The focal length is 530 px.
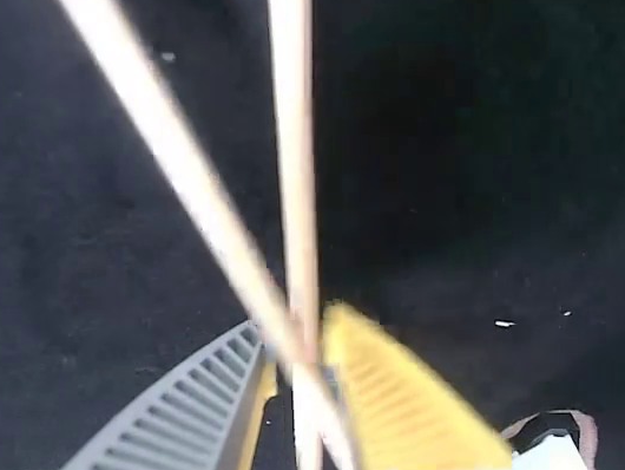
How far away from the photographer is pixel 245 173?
12.3 cm

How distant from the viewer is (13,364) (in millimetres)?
150

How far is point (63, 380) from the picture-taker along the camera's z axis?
0.515 ft

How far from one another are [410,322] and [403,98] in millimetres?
73

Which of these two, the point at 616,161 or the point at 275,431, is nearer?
the point at 616,161

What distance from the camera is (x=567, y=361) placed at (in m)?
0.185

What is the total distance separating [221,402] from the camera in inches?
3.85

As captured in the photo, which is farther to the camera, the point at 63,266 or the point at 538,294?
the point at 538,294

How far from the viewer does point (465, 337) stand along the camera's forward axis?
0.556 ft

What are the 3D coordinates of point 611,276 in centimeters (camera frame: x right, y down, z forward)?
(8.9, 1.3, 16.1)

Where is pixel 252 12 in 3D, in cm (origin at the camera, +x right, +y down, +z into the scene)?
(-1.1, -4.2, 10.2)

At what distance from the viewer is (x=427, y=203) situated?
0.443 feet

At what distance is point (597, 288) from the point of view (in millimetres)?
164

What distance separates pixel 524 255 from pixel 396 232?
40 mm

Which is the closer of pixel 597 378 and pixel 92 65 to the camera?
pixel 92 65

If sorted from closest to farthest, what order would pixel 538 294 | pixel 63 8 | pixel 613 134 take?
pixel 63 8 < pixel 613 134 < pixel 538 294

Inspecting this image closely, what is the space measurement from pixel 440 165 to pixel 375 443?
0.067 m

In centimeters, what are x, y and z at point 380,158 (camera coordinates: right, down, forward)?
(1.6, -1.8, 12.5)

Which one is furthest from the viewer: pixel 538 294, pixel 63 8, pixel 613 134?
pixel 538 294

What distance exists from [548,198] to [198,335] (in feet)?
0.335

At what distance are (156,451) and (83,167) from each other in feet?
0.209

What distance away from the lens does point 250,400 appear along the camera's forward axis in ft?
0.345

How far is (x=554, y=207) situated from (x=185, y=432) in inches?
4.21
